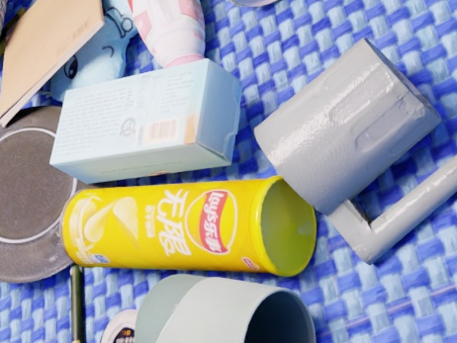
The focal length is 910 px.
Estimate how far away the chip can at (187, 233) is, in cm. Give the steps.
Opposite edges: (62, 215), (316, 228)
True size across the view ~ 20.2 cm
Size in pixels = sqrt((316 - 62)**2 + (228 - 215)**2) = 254 px
Depth = focal length * true size / size in pixels = 910 * 20.2 / 254 = 72.4 cm
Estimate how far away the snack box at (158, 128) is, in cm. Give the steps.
Opposite edges: (55, 135), (240, 110)
True size across the view ~ 15.9 cm
Size in pixels = sqrt((240 - 55)**2 + (135 - 110)**2) = 187 px
Depth = focal length * true size / size in pixels = 910 * 15.9 / 187 = 77.4 cm
